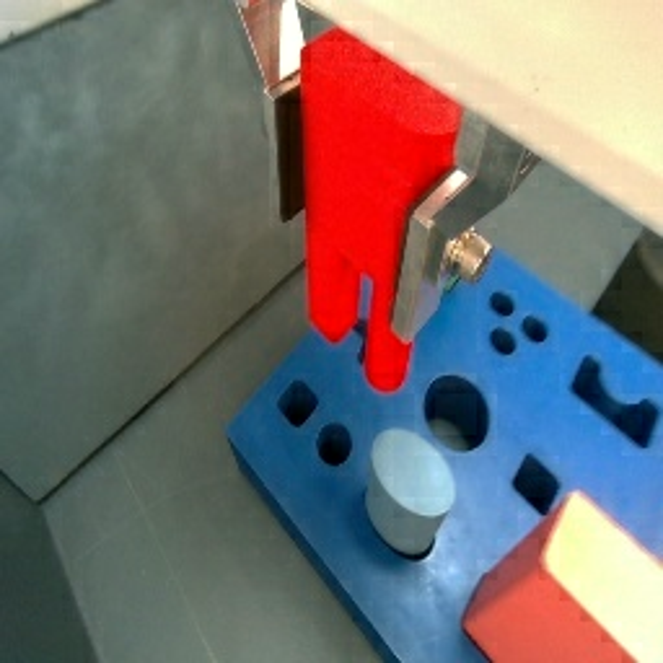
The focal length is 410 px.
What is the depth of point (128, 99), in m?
0.307
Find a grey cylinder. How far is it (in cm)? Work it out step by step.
Pixel: (410, 490)
Endpoints: (381, 536), (427, 443)
Size in pixels = √((427 − 381)² + (536 − 443)²) = 104 px
Actual size ≈ 5.3 cm
Distance from the camera = focal length × actual size ÷ size in pixels = 410 × 5.3 ÷ 104 = 20.9 cm
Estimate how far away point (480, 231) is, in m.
0.412
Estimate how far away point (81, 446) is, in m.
0.302
